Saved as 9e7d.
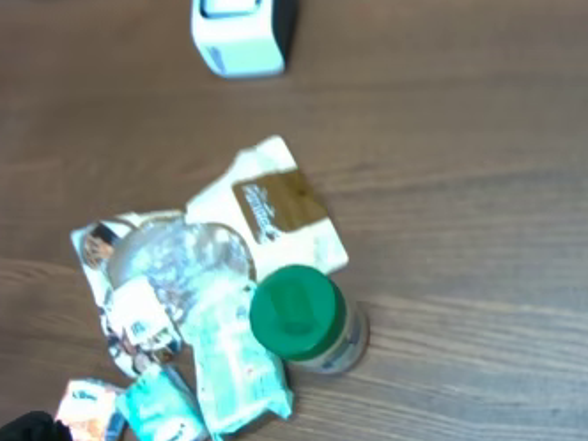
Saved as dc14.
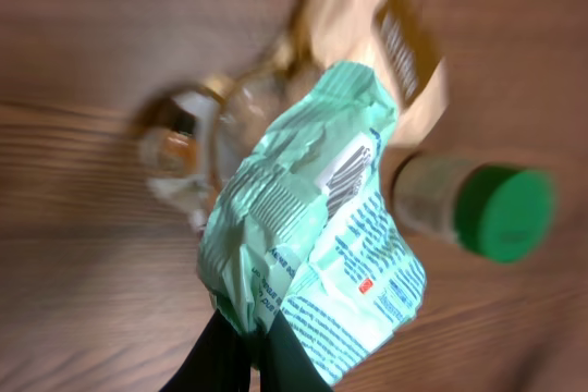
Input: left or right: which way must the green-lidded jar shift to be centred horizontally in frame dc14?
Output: left
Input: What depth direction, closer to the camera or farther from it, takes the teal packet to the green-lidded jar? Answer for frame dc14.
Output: farther
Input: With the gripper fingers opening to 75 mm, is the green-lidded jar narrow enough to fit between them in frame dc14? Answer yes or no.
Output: Yes
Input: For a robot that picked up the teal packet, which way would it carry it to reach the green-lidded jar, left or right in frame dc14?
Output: right
